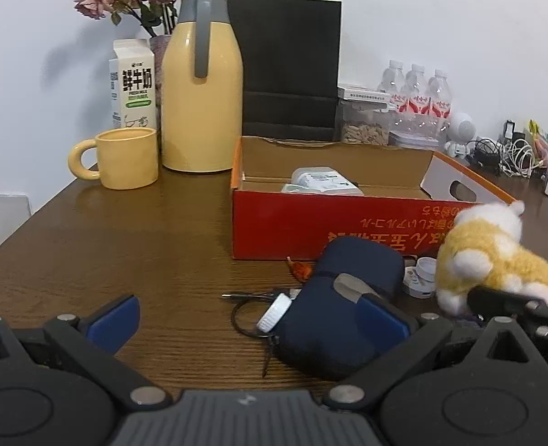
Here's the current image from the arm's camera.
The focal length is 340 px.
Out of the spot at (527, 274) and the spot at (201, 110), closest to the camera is the spot at (527, 274).
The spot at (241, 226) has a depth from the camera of 11.7 in.
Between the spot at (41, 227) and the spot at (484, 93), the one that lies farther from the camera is the spot at (484, 93).
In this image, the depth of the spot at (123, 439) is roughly 1.7 in.
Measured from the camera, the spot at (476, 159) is 30.2 in away.
